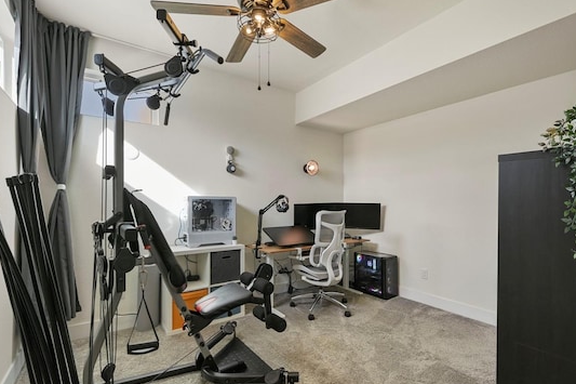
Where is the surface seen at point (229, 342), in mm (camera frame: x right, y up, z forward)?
(-528, -1371, 2491)

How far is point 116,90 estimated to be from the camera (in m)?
1.61

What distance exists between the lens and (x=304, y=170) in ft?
14.2

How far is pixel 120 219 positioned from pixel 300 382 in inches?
64.0

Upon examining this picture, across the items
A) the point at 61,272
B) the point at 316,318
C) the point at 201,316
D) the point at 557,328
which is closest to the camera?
the point at 557,328

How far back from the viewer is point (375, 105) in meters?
3.41

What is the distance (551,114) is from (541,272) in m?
2.23

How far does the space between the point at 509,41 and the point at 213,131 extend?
119 inches

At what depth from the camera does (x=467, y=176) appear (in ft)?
10.6

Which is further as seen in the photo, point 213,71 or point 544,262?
point 213,71

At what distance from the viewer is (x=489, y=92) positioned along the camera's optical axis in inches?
119

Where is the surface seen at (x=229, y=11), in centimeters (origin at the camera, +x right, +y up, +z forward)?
(-39, 120, 192)

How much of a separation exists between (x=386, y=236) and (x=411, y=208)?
0.57 meters

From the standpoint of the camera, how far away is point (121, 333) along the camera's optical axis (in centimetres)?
279

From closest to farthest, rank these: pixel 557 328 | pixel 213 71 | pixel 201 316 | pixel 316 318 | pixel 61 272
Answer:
pixel 557 328, pixel 201 316, pixel 61 272, pixel 316 318, pixel 213 71

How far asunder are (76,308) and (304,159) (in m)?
3.26

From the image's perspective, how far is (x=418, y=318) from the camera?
3037 mm

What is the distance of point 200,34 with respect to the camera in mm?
2803

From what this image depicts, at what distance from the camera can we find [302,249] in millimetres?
3447

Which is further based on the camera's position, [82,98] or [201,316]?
[82,98]

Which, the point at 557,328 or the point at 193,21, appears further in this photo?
the point at 193,21

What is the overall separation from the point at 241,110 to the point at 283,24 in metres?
1.88

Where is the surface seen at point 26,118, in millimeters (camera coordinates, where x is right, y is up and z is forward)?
(-2018, 561, 2235)
